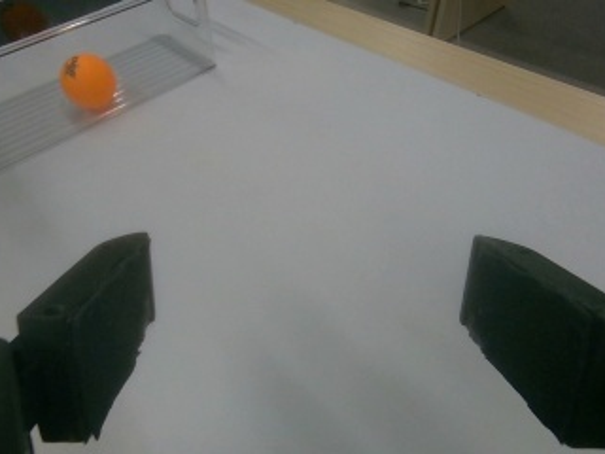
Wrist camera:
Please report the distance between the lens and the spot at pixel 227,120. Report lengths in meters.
0.310

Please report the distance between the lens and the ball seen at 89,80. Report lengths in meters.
0.292

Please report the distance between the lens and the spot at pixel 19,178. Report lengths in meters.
0.270

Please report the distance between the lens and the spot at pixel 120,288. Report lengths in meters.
0.061

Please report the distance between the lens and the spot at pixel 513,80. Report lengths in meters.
0.383

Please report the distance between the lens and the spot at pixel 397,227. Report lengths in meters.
0.243

